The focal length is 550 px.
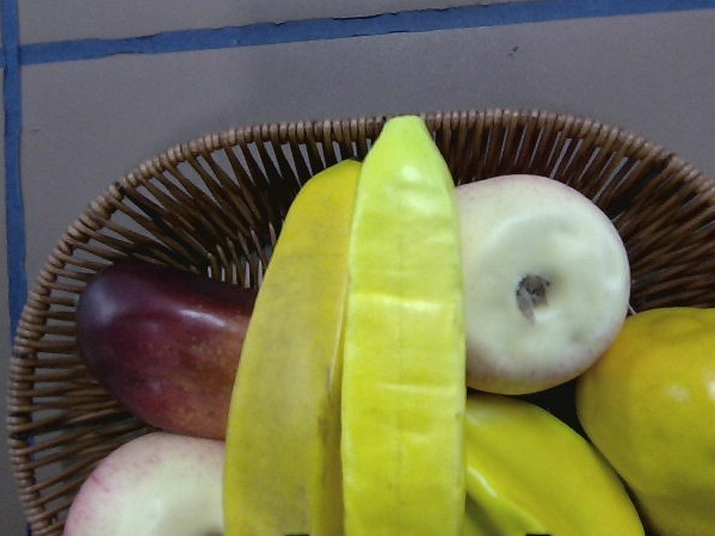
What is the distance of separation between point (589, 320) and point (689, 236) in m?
0.075

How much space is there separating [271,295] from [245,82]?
0.127 m

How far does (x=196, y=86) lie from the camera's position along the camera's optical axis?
26.2cm

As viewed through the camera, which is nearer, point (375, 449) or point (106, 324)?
point (375, 449)

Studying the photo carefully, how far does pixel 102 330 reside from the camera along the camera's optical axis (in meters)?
0.208

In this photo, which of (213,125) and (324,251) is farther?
(213,125)

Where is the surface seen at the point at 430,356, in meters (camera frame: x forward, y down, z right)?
(0.145, 0.023, 0.019)

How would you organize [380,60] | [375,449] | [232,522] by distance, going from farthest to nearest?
[380,60] > [232,522] > [375,449]

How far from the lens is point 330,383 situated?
0.158 m

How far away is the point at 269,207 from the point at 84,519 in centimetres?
13.6

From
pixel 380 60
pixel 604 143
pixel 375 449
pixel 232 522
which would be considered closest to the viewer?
pixel 375 449

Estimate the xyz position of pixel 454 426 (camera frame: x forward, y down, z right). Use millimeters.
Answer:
(142, 41, 25)

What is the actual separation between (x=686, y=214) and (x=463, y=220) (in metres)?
0.095

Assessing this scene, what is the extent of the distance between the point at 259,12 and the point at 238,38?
0.052 feet

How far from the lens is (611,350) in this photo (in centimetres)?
19.3

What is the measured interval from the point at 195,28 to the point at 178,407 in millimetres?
176

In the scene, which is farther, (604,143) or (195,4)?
(195,4)

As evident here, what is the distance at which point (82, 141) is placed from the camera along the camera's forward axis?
0.879 ft

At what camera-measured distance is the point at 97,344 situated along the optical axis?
0.209 m

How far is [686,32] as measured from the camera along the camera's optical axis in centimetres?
24.1

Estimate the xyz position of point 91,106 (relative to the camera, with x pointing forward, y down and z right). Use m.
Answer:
(0.267, -0.078, -0.129)

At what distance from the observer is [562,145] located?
0.683 feet

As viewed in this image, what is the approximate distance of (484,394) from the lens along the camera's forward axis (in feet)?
0.662
